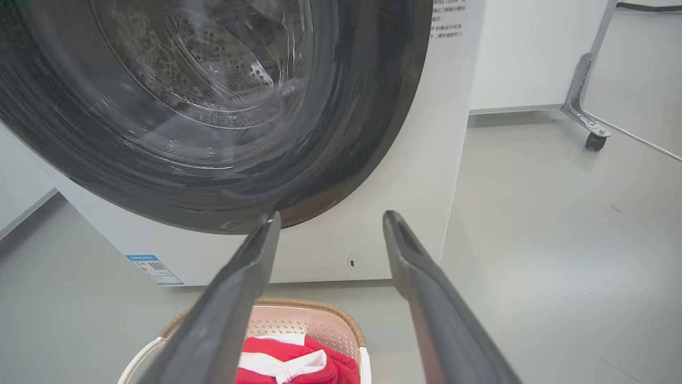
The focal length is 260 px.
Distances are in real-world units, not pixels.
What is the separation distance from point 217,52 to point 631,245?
2.760 ft

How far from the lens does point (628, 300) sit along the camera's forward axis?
450mm

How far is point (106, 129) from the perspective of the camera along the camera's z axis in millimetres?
333

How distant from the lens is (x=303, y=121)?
31.5 centimetres

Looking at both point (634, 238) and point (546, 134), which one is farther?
point (546, 134)

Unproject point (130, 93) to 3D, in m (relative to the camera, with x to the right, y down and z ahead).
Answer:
(-0.269, -0.152, 0.330)

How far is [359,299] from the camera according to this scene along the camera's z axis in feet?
1.77

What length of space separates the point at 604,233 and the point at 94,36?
37.70 inches

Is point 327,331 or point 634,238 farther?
point 634,238

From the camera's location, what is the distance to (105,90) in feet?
1.05

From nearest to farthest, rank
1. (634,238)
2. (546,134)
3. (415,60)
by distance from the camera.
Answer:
(415,60) → (634,238) → (546,134)

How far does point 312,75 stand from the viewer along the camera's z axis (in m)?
0.29

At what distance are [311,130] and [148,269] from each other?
0.48 meters

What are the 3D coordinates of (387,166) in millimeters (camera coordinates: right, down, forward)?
(63, -62, 361)

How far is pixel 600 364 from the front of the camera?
1.258 ft

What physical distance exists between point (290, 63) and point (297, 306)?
31.5 centimetres

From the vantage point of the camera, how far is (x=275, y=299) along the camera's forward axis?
386 mm

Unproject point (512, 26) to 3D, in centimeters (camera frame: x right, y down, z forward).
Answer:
(50.5, -54.5, 75.1)

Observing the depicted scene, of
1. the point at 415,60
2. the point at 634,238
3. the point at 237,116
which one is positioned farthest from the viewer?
the point at 634,238

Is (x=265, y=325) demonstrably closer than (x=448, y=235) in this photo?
Yes

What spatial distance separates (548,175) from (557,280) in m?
0.39

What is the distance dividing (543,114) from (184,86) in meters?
1.26

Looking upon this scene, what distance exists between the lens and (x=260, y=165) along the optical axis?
1.134 feet
